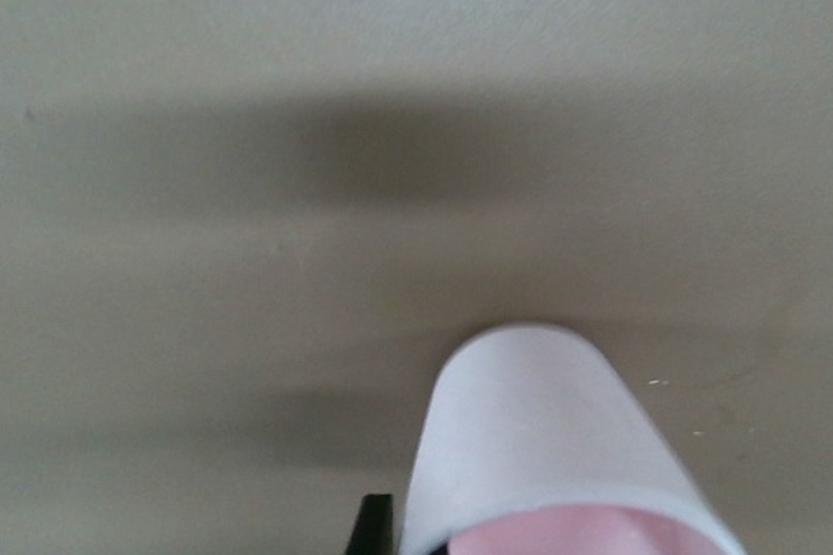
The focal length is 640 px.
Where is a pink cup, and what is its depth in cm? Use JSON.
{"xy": [546, 480], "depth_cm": 12.0}
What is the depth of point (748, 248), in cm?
18.6
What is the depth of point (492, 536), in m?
0.19
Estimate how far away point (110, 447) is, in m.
0.21
